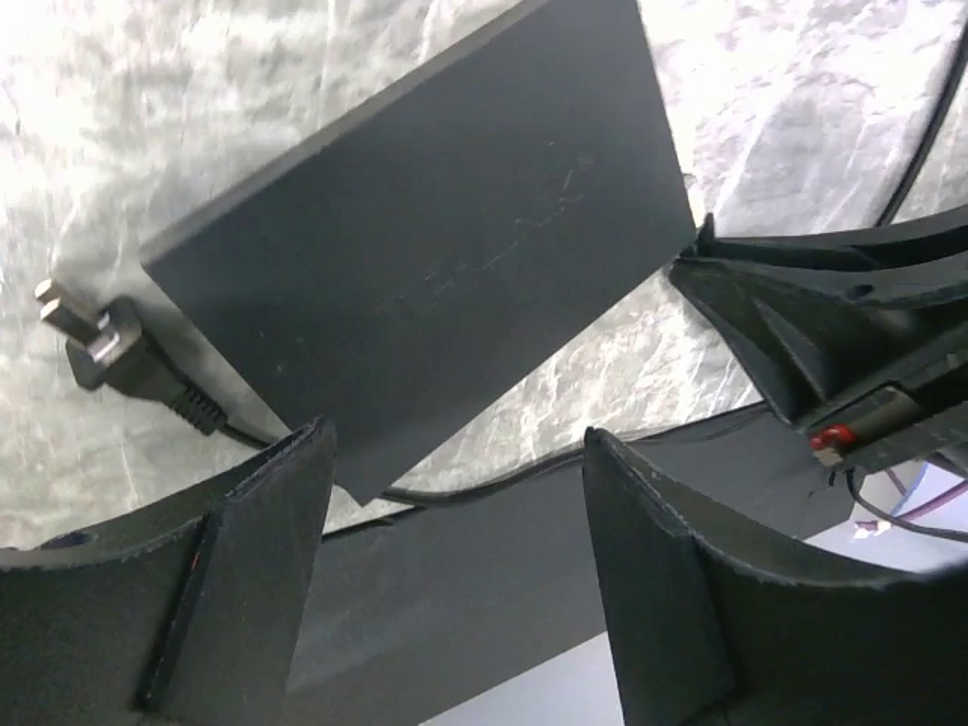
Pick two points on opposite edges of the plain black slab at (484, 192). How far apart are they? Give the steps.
True span ≈ 15.9 cm
Edge pixels: (248, 382), (650, 59)
Span in the image = √((650 − 248)² + (382 − 59)²) = 516 px
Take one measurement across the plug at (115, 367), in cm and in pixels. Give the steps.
True span ≈ 2.0 cm
Edge pixels: (89, 390), (153, 337)
Span in the image = √((153 − 89)² + (390 − 337)²) = 83 px
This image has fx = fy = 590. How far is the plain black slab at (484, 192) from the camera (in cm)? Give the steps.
Depth = focal length × true span / span in the image = 590 × 15.9 / 516 = 18.2 cm
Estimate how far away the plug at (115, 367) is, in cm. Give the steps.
Depth = focal length × true span / span in the image = 590 × 2.0 / 83 = 14.2 cm
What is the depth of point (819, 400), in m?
0.214
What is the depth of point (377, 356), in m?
0.180
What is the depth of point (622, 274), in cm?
21.4
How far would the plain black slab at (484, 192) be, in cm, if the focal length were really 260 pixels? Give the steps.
Depth = focal length × true span / span in the image = 260 × 15.9 / 516 = 8.0 cm
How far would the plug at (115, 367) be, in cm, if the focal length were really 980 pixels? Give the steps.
Depth = focal length × true span / span in the image = 980 × 2.0 / 83 = 23.6 cm
